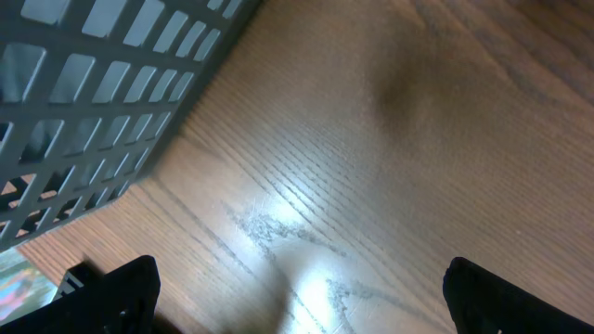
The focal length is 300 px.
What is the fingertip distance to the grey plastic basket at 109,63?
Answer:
About 13.4 centimeters from the grey plastic basket at 109,63.
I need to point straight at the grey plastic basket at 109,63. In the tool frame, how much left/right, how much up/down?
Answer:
To line the gripper up with the grey plastic basket at 109,63 in its own frame, it should move 9.2 centimeters left and 5.4 centimeters up.
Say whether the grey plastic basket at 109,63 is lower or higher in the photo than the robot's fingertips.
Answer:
In the photo, the grey plastic basket at 109,63 appears higher than the robot's fingertips.
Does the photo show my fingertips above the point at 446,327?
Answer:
Yes.
